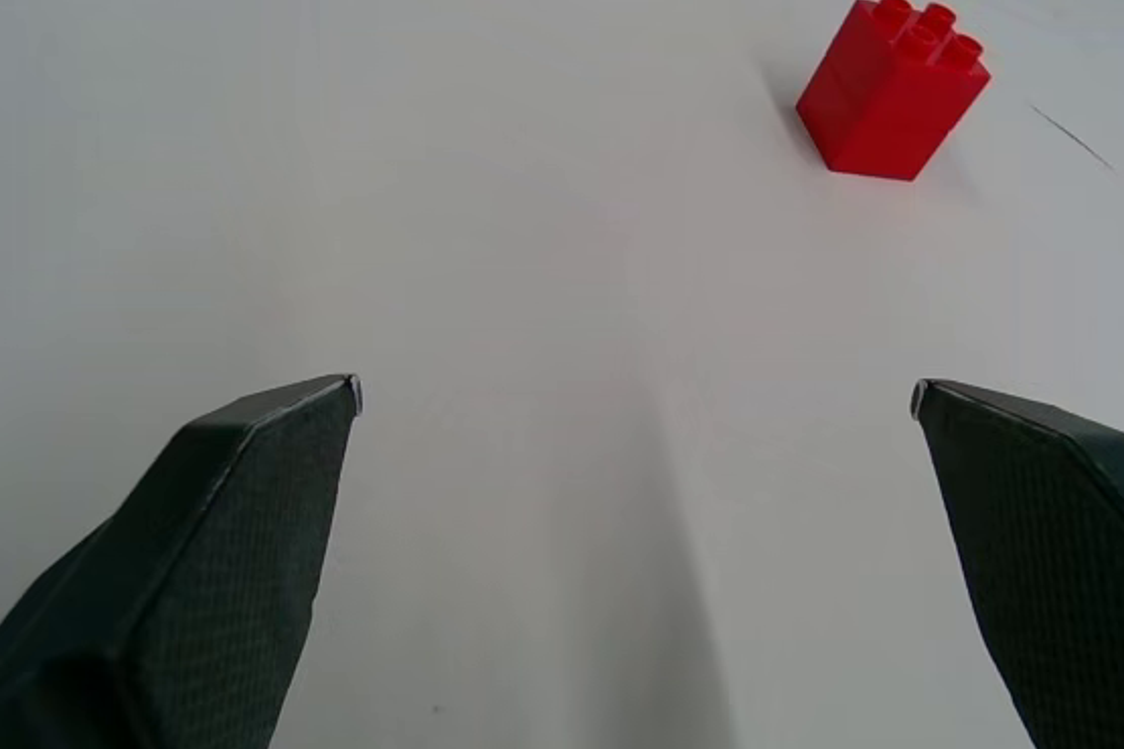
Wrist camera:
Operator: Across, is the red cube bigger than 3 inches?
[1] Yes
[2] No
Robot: 2
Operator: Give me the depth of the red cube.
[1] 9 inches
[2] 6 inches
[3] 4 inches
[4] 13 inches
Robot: 1
